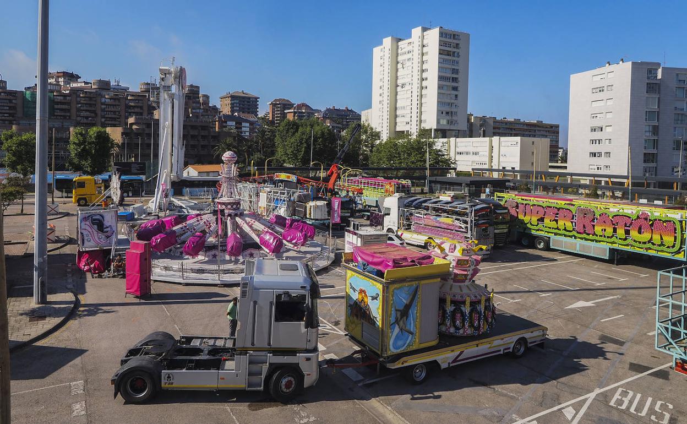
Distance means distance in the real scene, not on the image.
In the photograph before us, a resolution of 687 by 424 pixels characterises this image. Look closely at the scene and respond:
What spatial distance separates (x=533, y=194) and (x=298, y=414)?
96.4ft

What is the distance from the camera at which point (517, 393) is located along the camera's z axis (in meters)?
12.1

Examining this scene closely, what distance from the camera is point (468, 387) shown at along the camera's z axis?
40.4 ft

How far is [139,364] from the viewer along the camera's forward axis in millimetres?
10773

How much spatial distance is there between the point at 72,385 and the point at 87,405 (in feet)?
4.24

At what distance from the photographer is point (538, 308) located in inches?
757

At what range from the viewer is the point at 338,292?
20.8 m

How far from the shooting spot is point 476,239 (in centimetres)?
2862

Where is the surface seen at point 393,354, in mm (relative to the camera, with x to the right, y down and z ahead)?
(1186, 3400, 11992)

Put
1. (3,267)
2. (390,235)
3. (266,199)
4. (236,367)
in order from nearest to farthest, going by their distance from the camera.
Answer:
(3,267) → (236,367) → (390,235) → (266,199)

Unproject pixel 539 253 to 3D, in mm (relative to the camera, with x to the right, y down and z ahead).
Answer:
(11845, 2516, 30500)

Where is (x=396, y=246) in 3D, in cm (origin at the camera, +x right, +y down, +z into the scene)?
(148, 98, 1414)

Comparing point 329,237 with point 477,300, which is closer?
point 477,300

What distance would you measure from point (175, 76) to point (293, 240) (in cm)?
1889

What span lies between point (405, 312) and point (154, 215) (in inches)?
1068

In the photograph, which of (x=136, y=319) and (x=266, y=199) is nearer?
(x=136, y=319)

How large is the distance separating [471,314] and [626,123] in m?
66.3

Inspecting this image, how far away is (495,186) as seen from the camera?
66.6 m

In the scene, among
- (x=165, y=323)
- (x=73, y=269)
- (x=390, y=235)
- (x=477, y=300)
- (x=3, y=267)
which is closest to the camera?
(x=3, y=267)

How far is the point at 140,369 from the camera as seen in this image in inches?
424

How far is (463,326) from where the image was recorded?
13195 millimetres

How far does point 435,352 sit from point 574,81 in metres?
73.7
